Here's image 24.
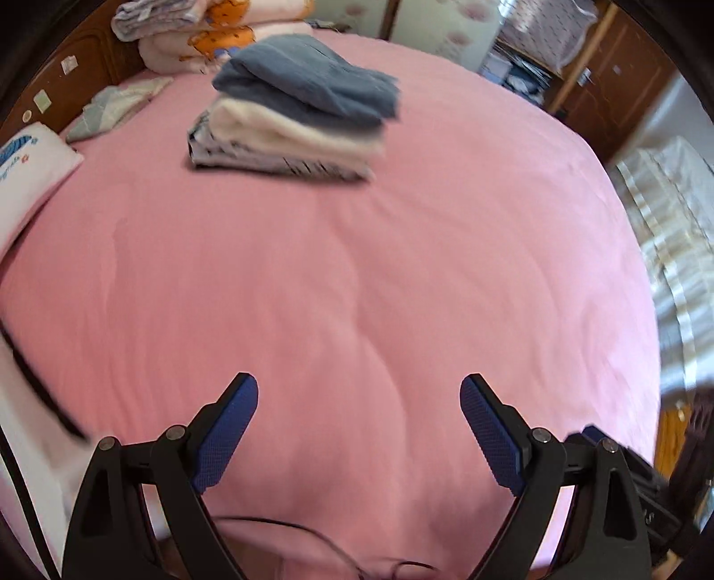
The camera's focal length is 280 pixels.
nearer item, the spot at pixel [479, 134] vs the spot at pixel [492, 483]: The spot at pixel [492, 483]
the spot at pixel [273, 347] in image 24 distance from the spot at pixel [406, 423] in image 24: 15 cm
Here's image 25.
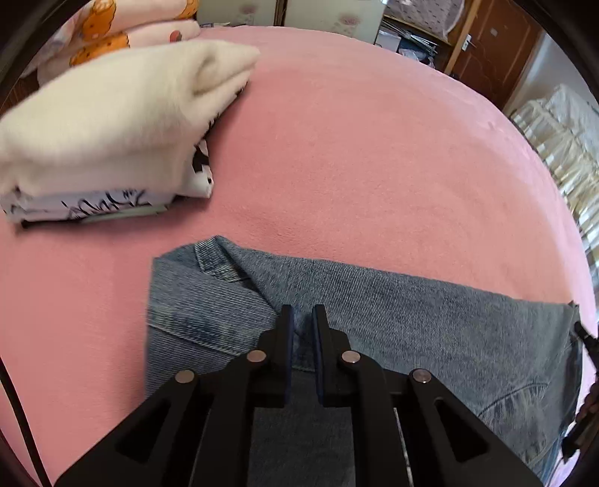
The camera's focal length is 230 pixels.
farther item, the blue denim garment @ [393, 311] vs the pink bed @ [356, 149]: The pink bed
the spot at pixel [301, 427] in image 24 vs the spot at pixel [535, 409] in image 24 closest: The spot at pixel [301, 427] in image 24
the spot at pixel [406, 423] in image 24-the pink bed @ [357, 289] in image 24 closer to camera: The spot at pixel [406, 423] in image 24
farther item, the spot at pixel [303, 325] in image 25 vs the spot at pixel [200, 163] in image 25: The spot at pixel [200, 163] in image 25
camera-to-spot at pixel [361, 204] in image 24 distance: 35 cm
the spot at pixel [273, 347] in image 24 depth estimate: 26 cm
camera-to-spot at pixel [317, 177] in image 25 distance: 18 cm
